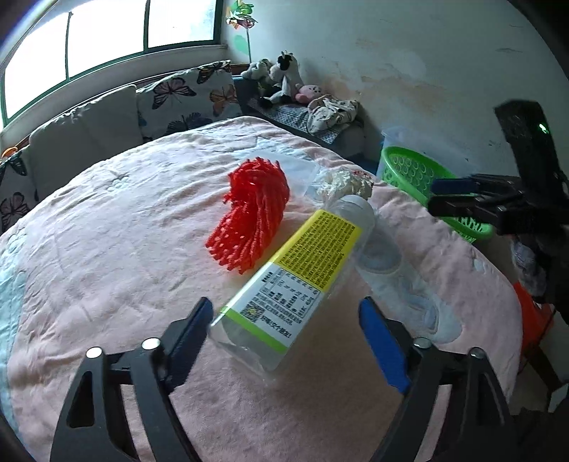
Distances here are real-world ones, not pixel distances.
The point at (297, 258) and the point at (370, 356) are 3.6 in apart.
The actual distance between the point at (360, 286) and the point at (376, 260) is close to 1.5 in.
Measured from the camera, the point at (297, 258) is 4.6 in away.
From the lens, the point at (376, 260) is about 7.6 in away.
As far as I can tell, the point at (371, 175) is 11.9 in from the camera.
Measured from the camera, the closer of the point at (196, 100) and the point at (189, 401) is the point at (189, 401).
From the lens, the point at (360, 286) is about 6.8 in away.
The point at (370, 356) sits 5.2 in from the camera.
